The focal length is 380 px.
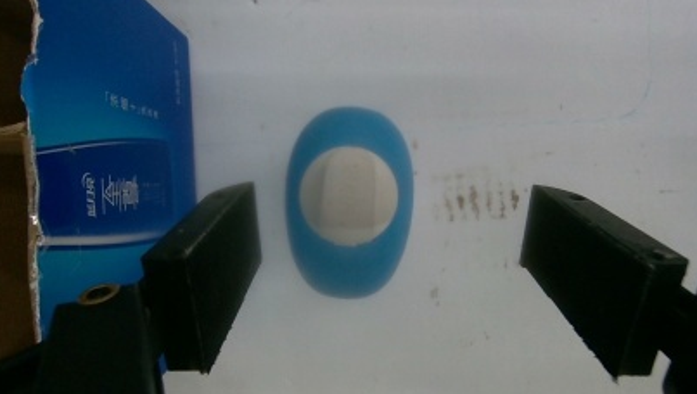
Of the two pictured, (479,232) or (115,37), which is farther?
(479,232)

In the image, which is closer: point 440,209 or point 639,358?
point 639,358

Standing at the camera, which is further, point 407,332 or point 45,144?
point 407,332

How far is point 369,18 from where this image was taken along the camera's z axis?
302 mm

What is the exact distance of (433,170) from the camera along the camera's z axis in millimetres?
310

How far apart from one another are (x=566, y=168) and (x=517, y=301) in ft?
0.39

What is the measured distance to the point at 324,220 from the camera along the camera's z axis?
0.12 meters

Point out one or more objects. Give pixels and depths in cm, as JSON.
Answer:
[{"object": "blue bottle", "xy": [350, 213], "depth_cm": 11.8}, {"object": "blue cardboard box", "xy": [118, 159], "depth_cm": 20.8}, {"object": "white paper", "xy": [507, 88], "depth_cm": 30.4}]

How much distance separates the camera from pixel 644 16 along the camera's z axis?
0.30 metres

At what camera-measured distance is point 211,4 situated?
303 mm

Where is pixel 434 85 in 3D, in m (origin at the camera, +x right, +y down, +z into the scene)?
(0.071, -0.091, 0.305)

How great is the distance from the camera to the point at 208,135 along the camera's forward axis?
31.1 centimetres

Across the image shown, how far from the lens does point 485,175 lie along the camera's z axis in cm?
30.9

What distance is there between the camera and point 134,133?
8.81 inches

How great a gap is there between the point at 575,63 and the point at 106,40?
33.2 cm

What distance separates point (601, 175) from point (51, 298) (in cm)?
37.3

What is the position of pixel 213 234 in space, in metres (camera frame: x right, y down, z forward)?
(-0.028, 0.008, 0.080)

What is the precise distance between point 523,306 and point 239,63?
0.31 m
